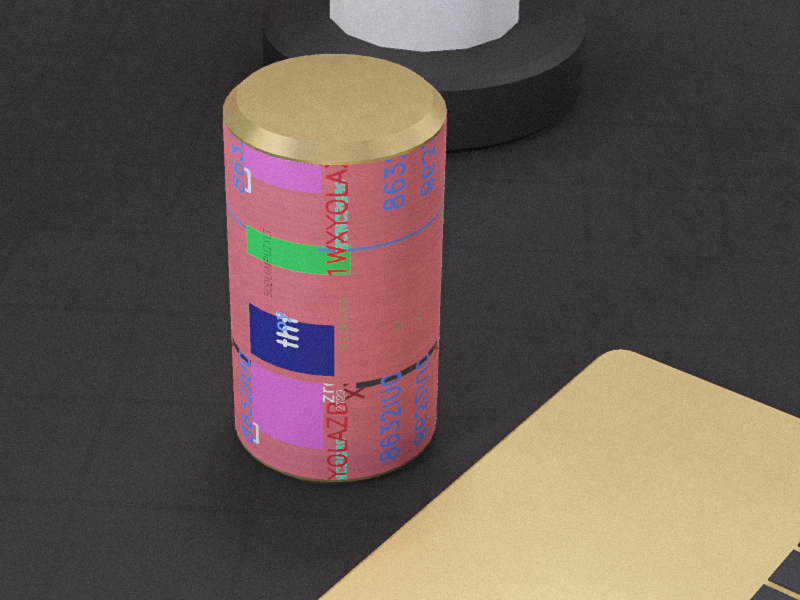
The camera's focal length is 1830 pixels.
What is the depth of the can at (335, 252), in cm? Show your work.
Physical size ≈ 13.3 cm
Edge pixels: (335, 54), (335, 483)
Size in the image = 483 - 54 = 429 px
Depth = focal length × physical size / size in the image = 1830 × 13.3 / 429 = 56.7 cm
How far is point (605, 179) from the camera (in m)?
0.749
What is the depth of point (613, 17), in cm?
88.5
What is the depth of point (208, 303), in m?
0.666
